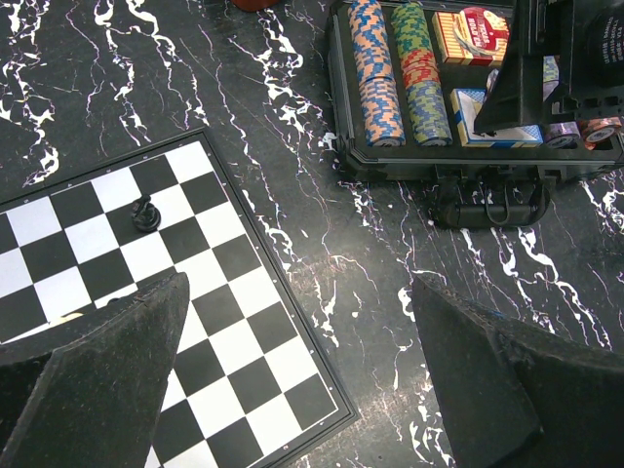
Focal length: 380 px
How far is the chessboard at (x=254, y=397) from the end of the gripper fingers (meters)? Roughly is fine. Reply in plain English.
The chessboard at (x=254, y=397) sits 0.21 m from the gripper's fingertips.
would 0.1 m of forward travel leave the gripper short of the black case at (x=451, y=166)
Yes.
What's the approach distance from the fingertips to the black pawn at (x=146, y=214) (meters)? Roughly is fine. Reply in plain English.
The forward distance from the fingertips along the approach axis to the black pawn at (x=146, y=214) is 0.15 m.
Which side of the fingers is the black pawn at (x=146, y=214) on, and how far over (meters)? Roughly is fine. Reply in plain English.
Measured sideways from the fingers, the position of the black pawn at (x=146, y=214) is 0.14 m left.
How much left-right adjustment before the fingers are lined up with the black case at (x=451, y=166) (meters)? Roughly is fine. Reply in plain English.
The horizontal offset in the image from the tool tip to the black case at (x=451, y=166) is 0.15 m right.
